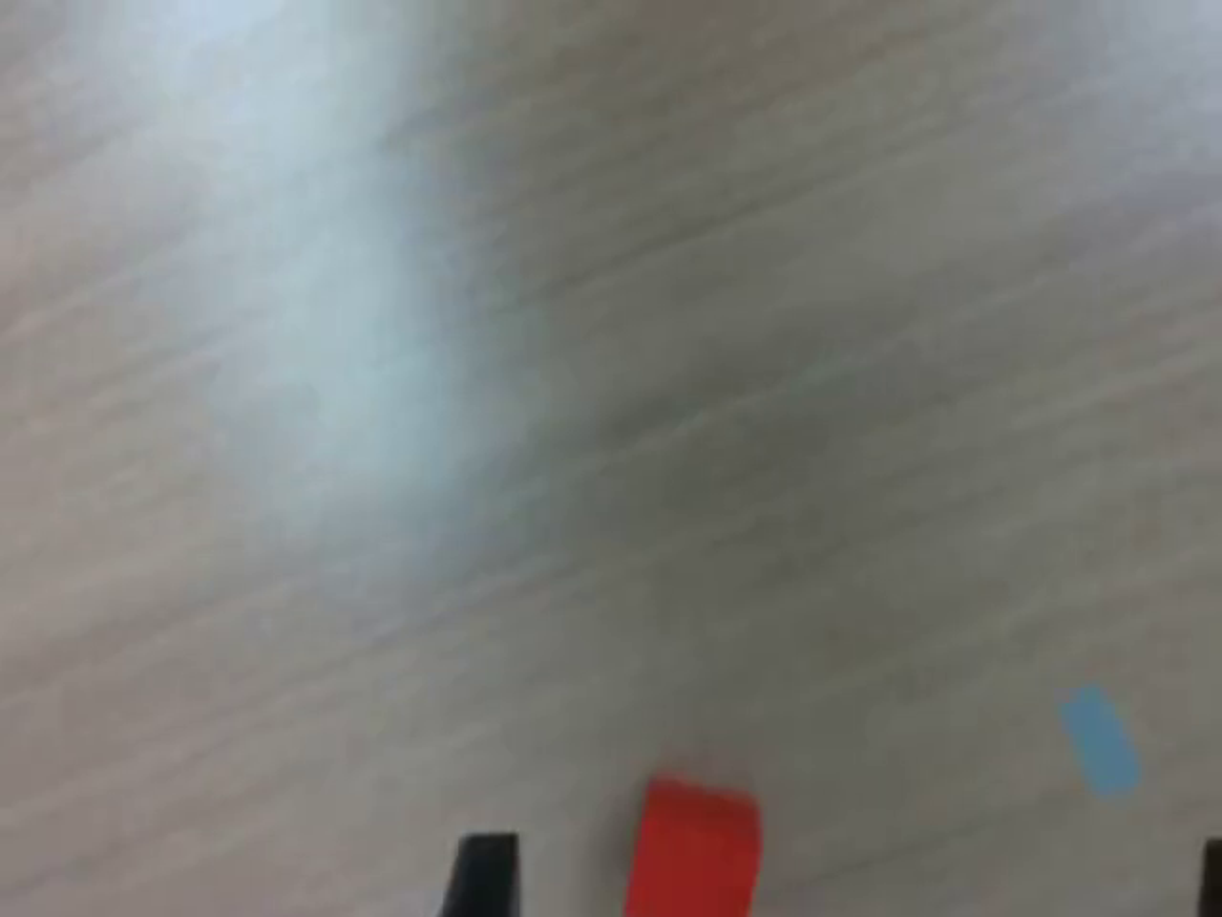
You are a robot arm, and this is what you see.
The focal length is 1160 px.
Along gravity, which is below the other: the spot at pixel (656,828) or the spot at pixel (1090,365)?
The spot at pixel (1090,365)
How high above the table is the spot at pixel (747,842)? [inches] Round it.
Approximately 1 inch
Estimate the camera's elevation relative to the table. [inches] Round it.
Approximately 11 inches
